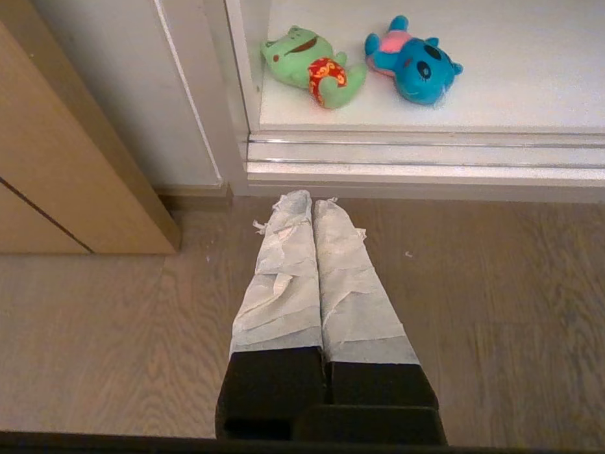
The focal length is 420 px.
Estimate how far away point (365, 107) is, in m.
0.783
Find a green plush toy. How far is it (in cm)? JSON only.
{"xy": [303, 63], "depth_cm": 74.3}
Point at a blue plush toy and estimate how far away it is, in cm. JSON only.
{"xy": [404, 56], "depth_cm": 72.2}
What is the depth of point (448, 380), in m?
0.655
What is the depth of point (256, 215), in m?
0.793
